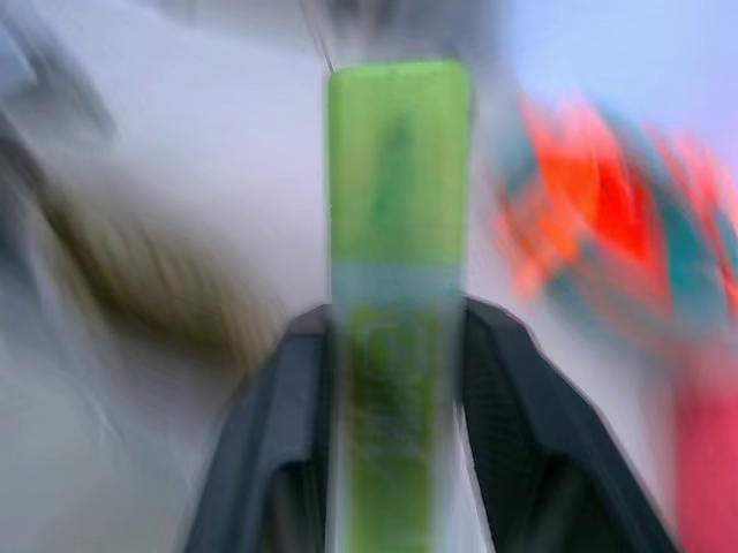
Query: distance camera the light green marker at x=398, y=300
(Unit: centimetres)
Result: Around 8.2 cm.
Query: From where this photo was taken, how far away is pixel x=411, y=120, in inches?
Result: Around 3.1 in.
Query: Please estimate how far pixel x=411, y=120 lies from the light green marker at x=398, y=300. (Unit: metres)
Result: I'd say 0.032 m.
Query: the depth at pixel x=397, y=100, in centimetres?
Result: 7.9 cm, roughly.
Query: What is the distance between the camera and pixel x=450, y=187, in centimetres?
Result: Close to 8.1 cm.
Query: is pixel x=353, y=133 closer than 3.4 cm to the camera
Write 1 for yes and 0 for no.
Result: 0
